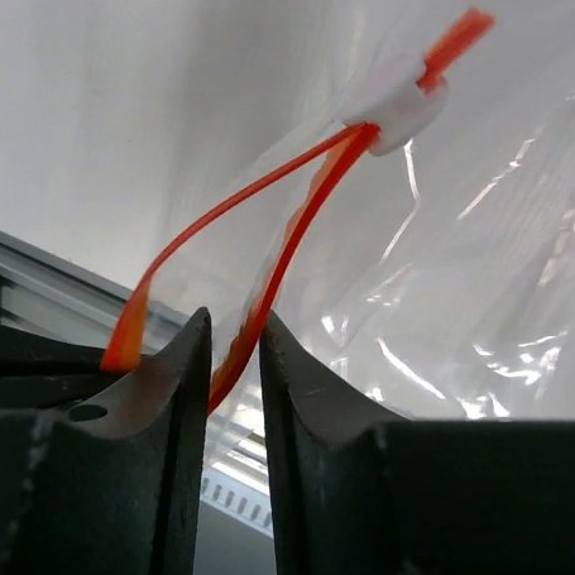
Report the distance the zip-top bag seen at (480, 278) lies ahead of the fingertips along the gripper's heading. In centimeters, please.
9.5 cm
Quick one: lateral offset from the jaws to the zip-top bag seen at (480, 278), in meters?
Right 0.136 m
